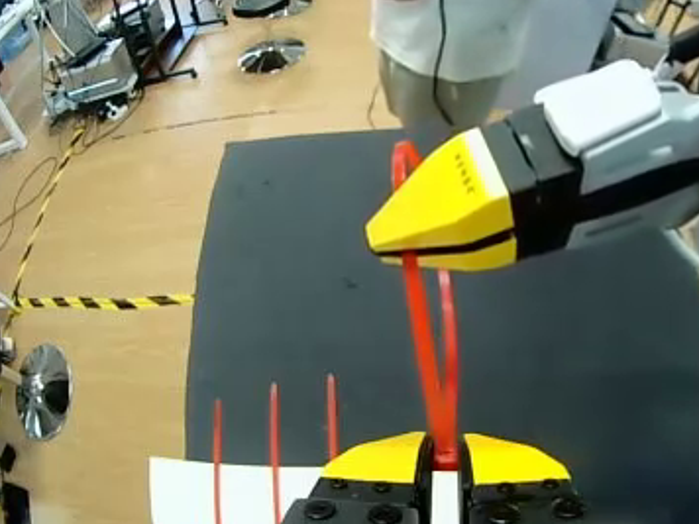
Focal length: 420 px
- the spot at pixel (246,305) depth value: 0.487 m
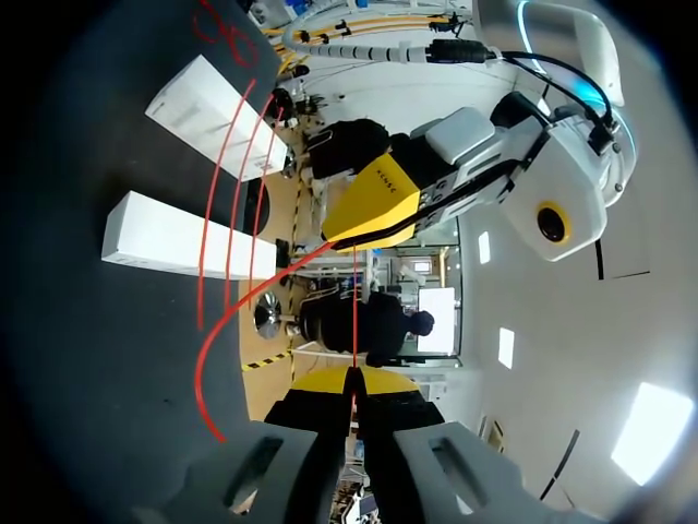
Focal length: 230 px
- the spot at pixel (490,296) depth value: 3.716 m
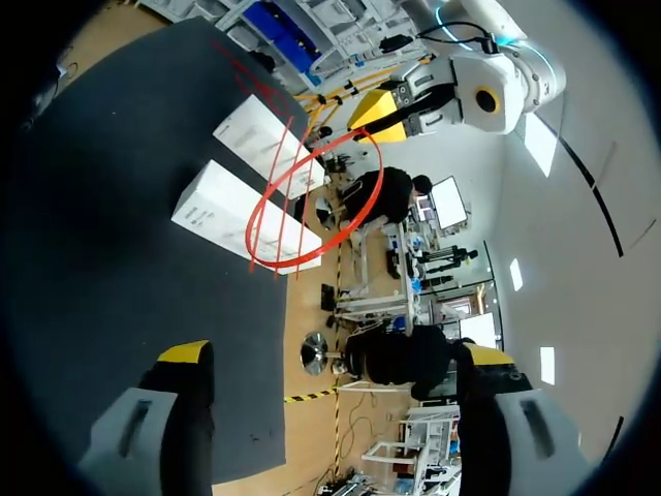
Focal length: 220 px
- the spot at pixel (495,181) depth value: 3.071 m
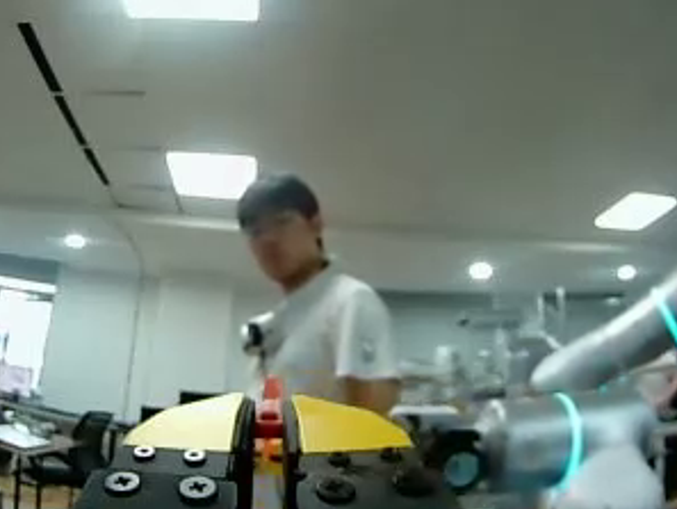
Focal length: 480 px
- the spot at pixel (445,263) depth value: 4.608 m
